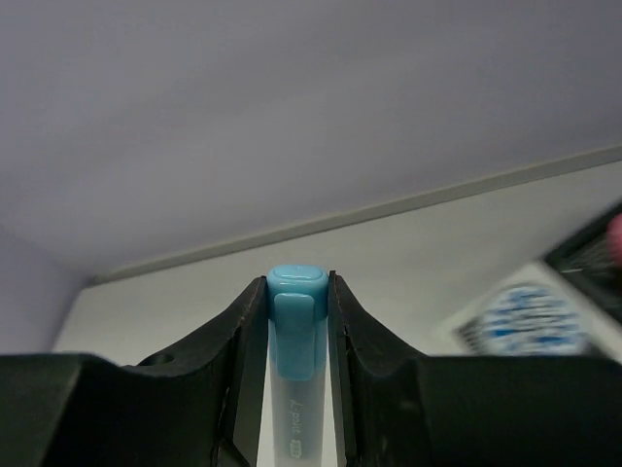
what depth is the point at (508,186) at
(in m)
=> It's 0.521 metres away.
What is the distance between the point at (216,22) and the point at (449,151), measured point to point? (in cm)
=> The distance is about 32.8 centimetres.
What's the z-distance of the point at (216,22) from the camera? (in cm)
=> Somewhere near 39.8 centimetres.
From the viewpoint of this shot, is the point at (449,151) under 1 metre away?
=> yes
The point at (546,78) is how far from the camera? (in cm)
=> 42.7 centimetres.
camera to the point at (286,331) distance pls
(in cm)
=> Estimated at 14.4 centimetres.
